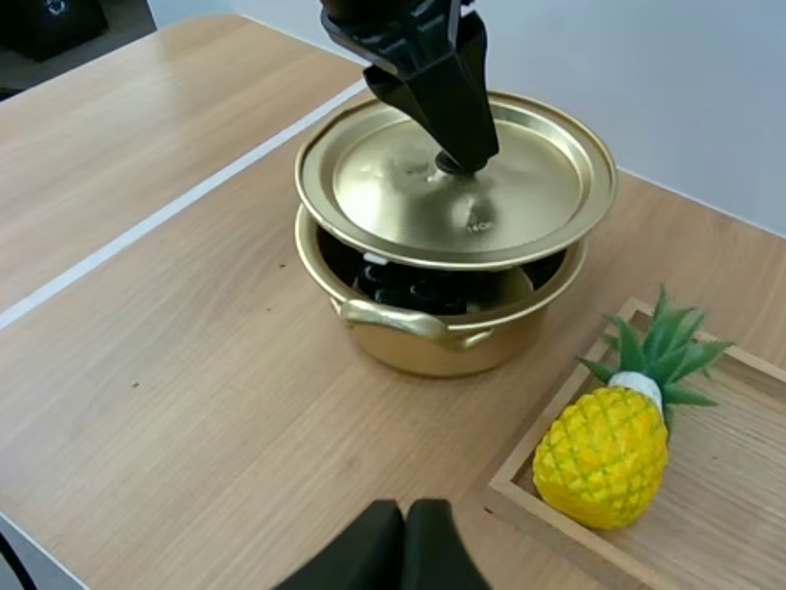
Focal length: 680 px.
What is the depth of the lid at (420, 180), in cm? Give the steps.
Physical size ≈ 16.9 cm
Opposite edges: (297, 180), (615, 180)
Size in pixels = 615 − 297 = 318 px
Depth = focal length × physical size ÷ size in pixels = 680 × 16.9 ÷ 318 = 36.1 cm
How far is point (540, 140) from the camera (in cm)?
39.5
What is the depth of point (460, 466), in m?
0.366
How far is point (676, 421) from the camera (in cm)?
38.1
